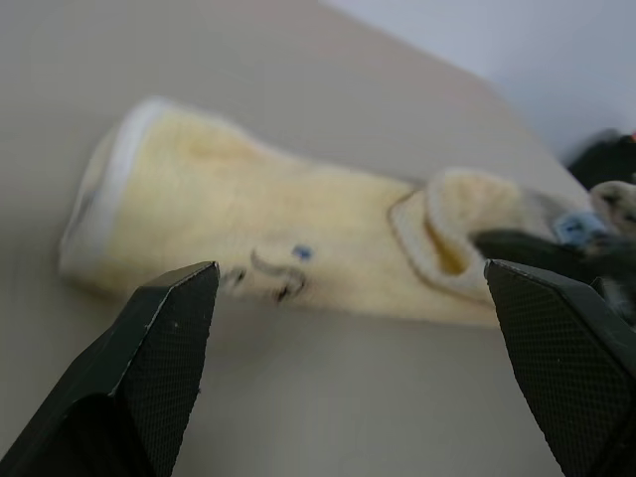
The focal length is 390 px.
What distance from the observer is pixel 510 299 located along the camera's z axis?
0.093 m

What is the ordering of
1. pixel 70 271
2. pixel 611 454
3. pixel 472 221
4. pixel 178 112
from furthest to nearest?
pixel 472 221
pixel 178 112
pixel 70 271
pixel 611 454

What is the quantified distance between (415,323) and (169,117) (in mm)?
155

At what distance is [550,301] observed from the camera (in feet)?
0.247

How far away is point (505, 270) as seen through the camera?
0.095 m

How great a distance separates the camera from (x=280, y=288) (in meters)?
0.169

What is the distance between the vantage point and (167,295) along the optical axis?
0.072 m

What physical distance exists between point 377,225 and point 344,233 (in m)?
0.027

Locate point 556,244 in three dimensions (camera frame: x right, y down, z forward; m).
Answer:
(0.157, 0.003, 0.255)

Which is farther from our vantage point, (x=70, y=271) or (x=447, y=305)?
(x=447, y=305)

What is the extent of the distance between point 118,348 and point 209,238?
10.1 centimetres

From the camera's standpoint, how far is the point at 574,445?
68 millimetres

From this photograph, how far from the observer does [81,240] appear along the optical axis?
133 millimetres

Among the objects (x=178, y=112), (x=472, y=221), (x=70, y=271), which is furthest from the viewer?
(x=472, y=221)

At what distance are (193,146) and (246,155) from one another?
0.032m

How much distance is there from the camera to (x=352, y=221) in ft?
0.704

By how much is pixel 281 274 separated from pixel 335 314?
0.100 ft

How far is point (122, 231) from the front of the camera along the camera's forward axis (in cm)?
14.0

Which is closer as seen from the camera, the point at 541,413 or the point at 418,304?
the point at 541,413

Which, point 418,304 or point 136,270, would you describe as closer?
point 136,270

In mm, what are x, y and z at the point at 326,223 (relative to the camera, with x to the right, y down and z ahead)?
(4, -9, 202)

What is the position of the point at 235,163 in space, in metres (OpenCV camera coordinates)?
(-0.042, -0.039, 0.198)
